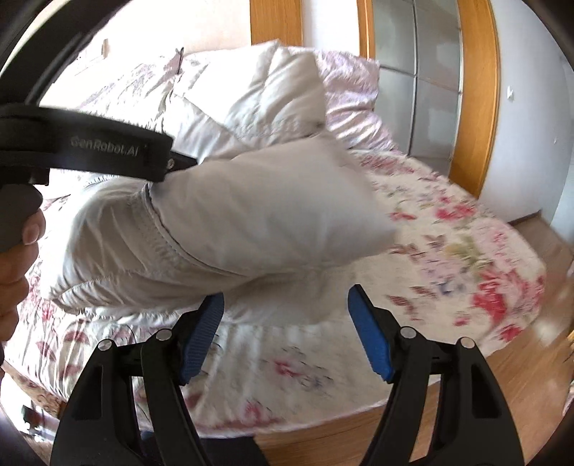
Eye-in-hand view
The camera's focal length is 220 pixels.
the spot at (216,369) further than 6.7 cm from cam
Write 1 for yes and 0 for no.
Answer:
1
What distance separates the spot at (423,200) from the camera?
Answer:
The range from the camera to the spot at (423,200) is 30.0 cm.
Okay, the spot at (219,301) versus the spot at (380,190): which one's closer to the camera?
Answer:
Between the spot at (380,190) and the spot at (219,301), the nearer to the camera turns out to be the spot at (219,301).
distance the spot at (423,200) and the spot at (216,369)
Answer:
The direct distance between the spot at (423,200) and the spot at (216,369) works out to 34.9 cm.
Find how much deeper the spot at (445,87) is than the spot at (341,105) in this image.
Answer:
Behind the spot at (341,105), at a greater camera distance, sits the spot at (445,87), by 40.4 cm.
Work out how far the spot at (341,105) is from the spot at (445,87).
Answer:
The real-world distance between the spot at (341,105) and the spot at (445,87) is approximately 111.8 cm.
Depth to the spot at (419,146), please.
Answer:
The depth of the spot at (419,146) is 113.5 cm.
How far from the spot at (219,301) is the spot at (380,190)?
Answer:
The spot at (380,190) and the spot at (219,301) are 30.7 cm apart.
